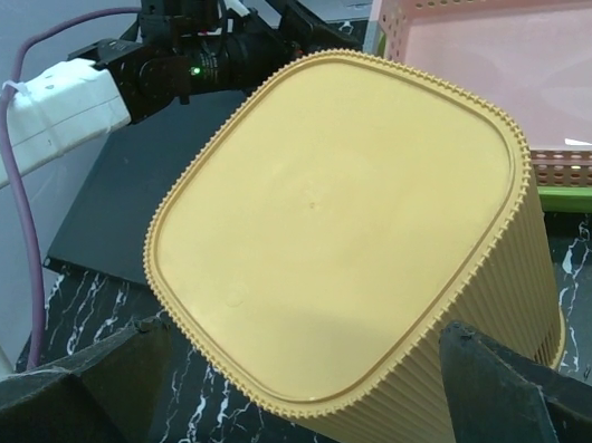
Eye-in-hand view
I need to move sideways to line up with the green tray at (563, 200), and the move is 241 millimetres right.
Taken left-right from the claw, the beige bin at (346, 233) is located 20 millimetres right.
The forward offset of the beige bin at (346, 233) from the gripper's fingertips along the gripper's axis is 100 millimetres.
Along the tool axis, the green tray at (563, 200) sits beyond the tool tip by 267 millimetres.
